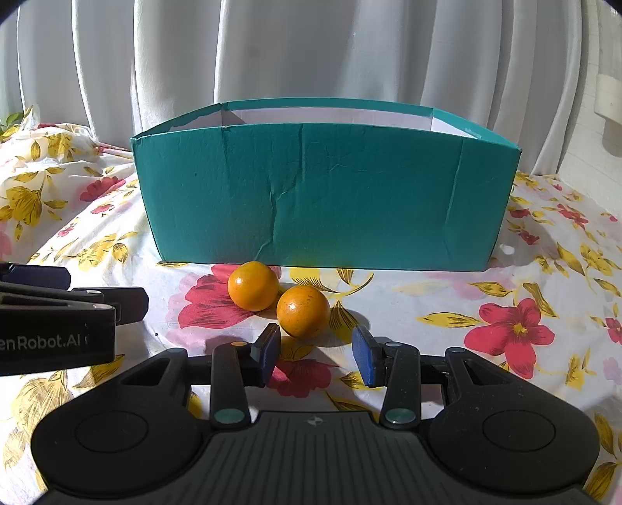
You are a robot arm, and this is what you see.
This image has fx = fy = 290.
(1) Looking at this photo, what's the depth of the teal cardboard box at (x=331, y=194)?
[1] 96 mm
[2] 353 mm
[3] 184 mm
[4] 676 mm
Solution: 3
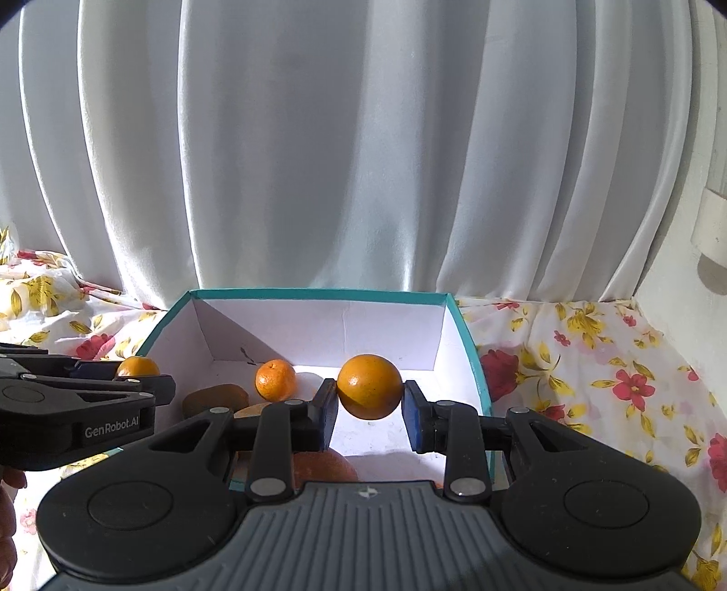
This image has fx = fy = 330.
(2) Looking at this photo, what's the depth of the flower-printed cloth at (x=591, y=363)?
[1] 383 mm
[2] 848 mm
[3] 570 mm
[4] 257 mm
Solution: 1
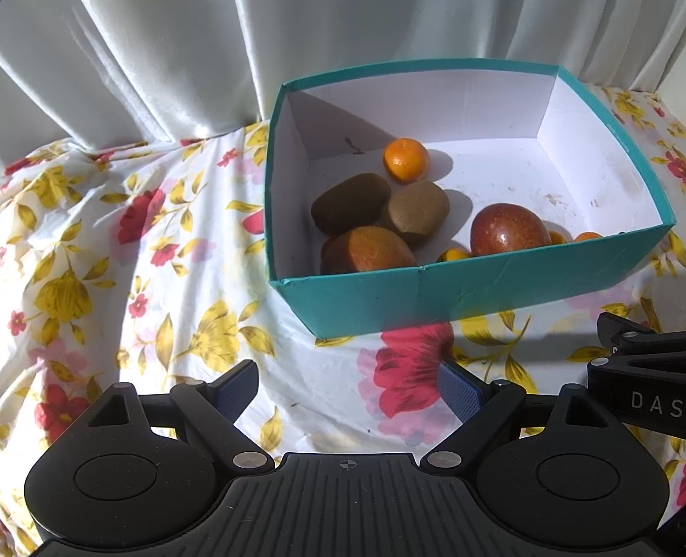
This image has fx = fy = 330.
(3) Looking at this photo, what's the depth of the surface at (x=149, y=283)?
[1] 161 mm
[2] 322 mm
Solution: 2
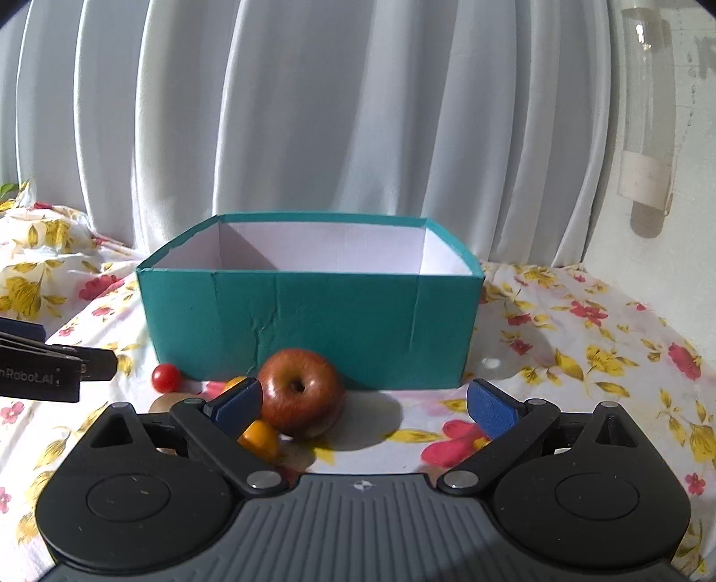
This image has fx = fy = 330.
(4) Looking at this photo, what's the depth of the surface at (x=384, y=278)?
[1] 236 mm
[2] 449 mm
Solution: 1
